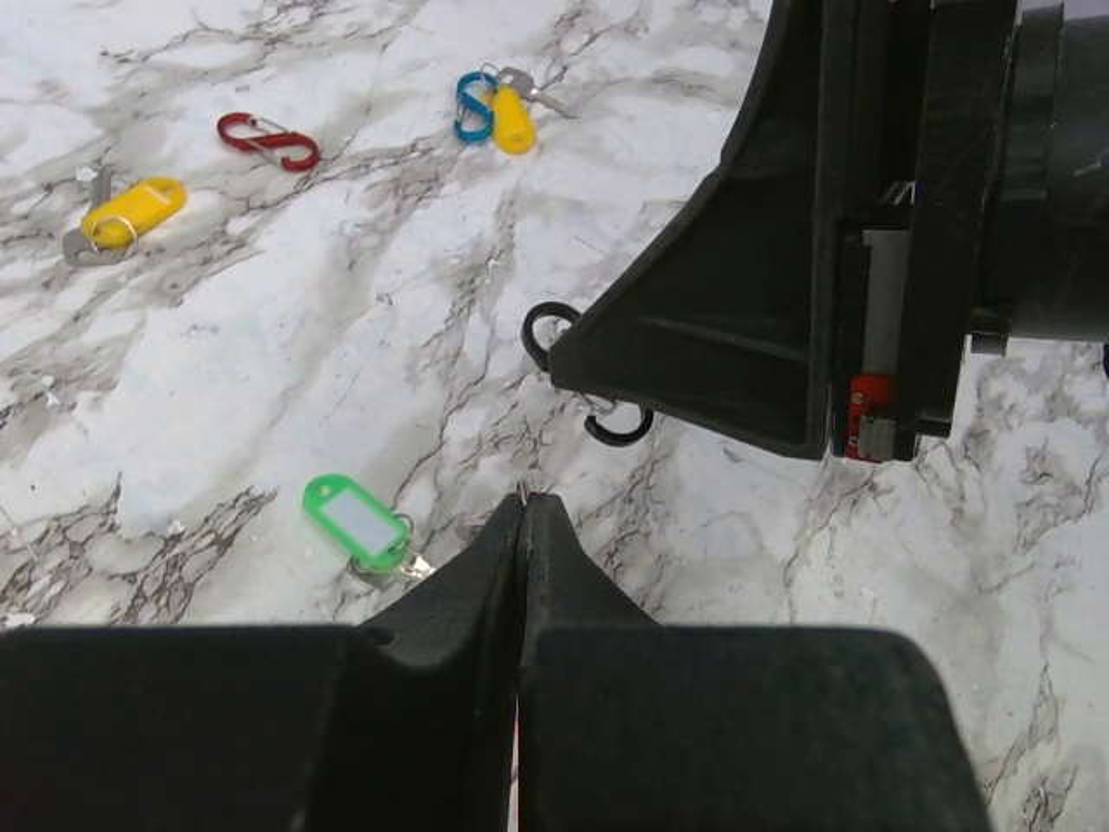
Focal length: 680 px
* **required jaw opening for the green key tag at <371, 533>:** 2.1 centimeters.
* **the green key tag at <371, 533> span:** 5.0 centimeters.
* **farthest of the green key tag at <371, 533> and the blue clip at <468, 104>:** The blue clip.
